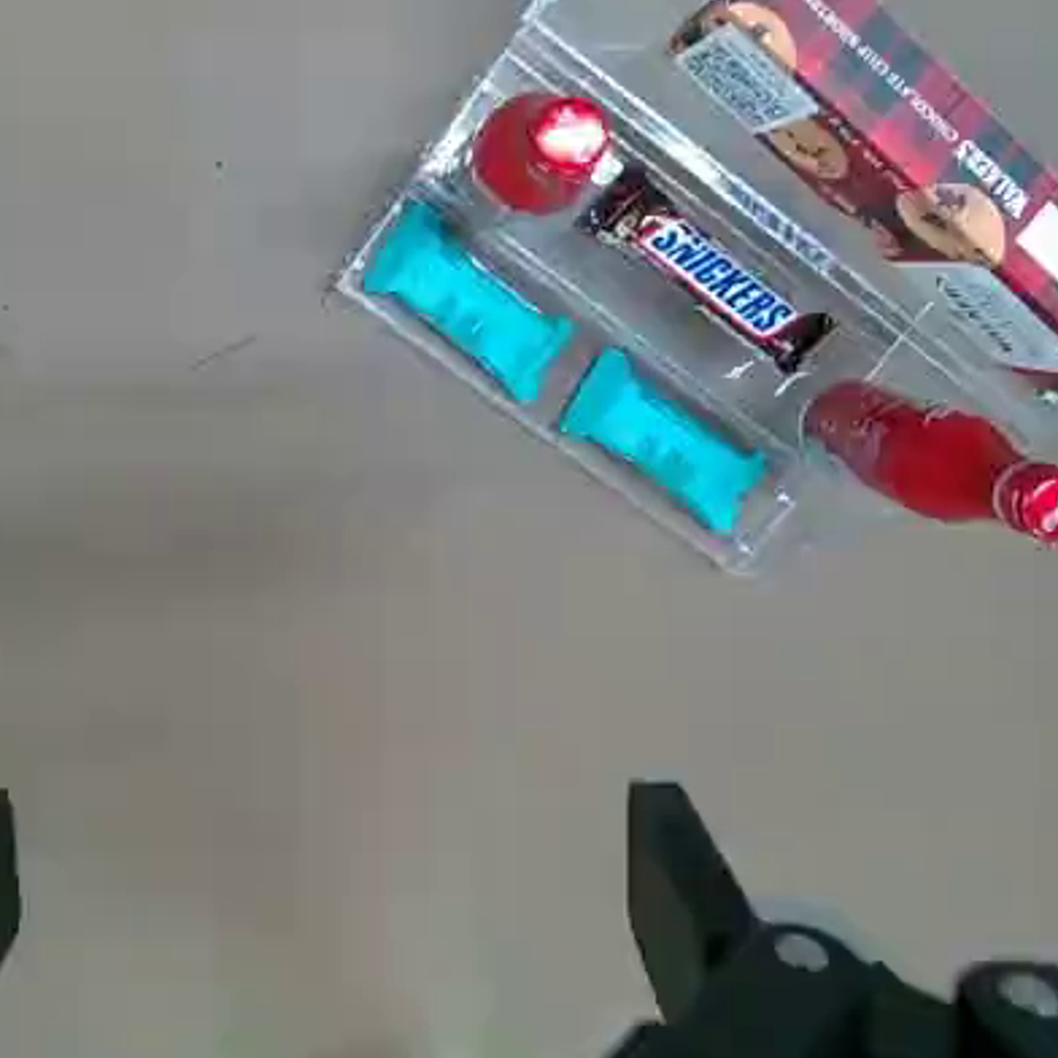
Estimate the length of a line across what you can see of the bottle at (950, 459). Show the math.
True size ~ 4.6 cm
Edge pixels: (933, 516), (964, 415)
Apparent size = sqrt((964 - 933)**2 + (516 - 415)**2) = 106 px
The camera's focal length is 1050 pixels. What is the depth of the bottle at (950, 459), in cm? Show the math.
Distance from the camera = focal length * true size / apparent size = 1050 * 4.6 / 106 = 45.6 cm
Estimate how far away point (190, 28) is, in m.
0.605
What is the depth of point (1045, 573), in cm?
67.4
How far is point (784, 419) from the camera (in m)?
0.616
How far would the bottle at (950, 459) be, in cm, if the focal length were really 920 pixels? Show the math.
Distance from the camera = focal length * true size / apparent size = 920 * 4.6 / 106 = 39.9 cm
